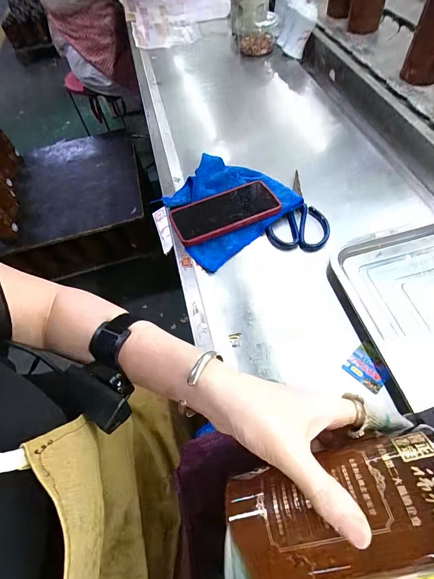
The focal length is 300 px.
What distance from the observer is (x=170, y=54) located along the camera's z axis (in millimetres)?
999

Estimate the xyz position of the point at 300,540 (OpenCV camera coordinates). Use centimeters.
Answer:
(5.3, 15.8, 19.0)

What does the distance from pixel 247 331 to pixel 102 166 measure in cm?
111.6

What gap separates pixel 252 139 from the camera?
1.28m

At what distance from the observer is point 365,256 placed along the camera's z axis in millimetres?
432

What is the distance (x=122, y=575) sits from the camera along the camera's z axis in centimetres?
30.0

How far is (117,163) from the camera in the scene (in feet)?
3.96

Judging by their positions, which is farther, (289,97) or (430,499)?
(289,97)

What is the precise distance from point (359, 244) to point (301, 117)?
35.56 inches

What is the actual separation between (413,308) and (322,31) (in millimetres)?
878

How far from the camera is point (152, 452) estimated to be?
0.41 metres

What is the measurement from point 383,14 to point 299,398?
3.624 feet

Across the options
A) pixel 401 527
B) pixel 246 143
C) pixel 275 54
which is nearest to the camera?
pixel 401 527

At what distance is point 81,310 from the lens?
1.057 ft

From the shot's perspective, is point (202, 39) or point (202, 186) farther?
point (202, 39)

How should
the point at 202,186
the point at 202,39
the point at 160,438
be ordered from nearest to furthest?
the point at 160,438
the point at 202,186
the point at 202,39

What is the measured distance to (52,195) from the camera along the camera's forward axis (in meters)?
1.15

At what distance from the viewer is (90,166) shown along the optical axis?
4.065 ft

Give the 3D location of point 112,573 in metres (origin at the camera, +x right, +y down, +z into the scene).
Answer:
(-0.102, 0.276, 0.293)

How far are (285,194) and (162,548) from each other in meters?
0.52

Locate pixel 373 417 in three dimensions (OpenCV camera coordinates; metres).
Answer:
(0.123, 0.101, 0.238)

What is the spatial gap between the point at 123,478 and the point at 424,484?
11.68 inches

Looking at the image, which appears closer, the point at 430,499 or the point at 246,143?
the point at 430,499
